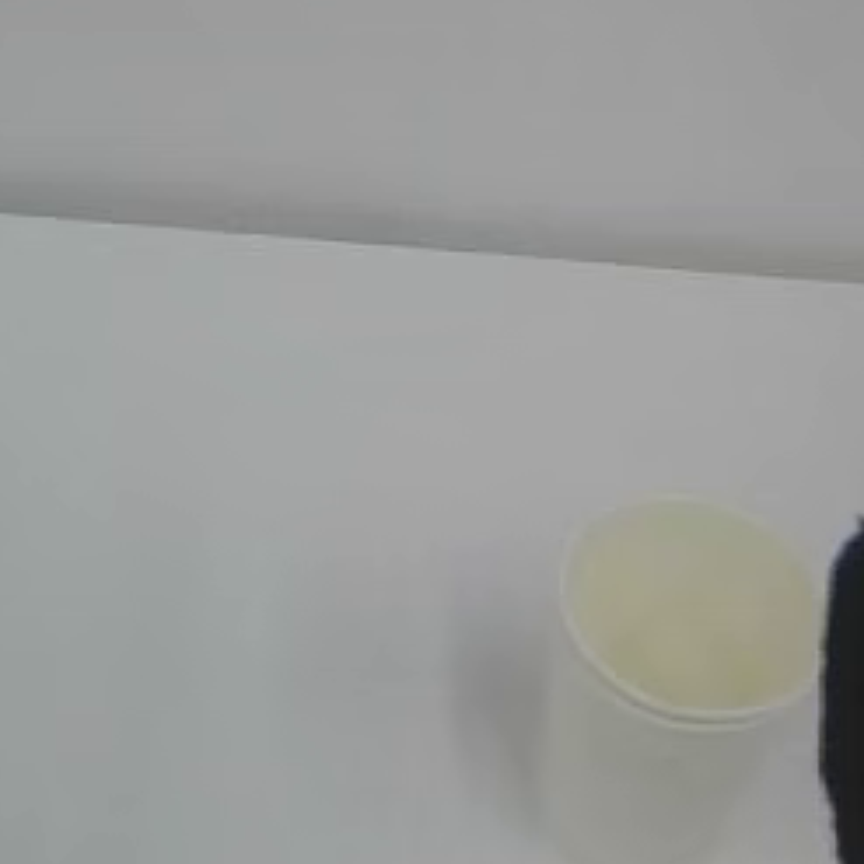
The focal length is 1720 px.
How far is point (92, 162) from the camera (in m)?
0.668
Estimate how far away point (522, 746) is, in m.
0.498
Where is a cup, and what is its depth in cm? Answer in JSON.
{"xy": [680, 662], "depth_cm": 45.0}
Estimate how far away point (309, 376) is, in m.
0.615
